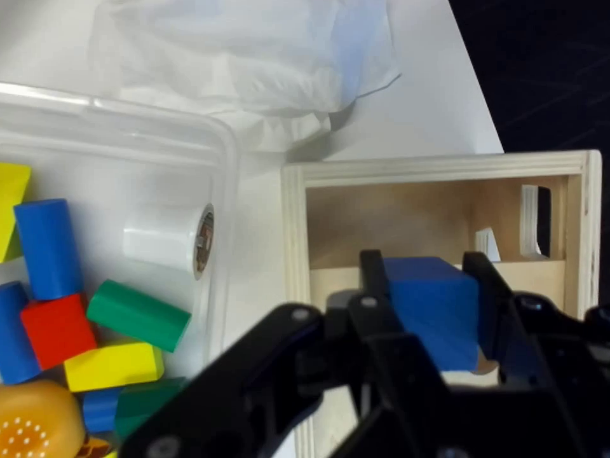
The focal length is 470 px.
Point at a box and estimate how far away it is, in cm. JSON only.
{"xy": [407, 207], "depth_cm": 33.9}
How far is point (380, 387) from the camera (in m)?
0.09
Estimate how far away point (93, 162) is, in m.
0.32
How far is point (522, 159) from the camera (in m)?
0.20
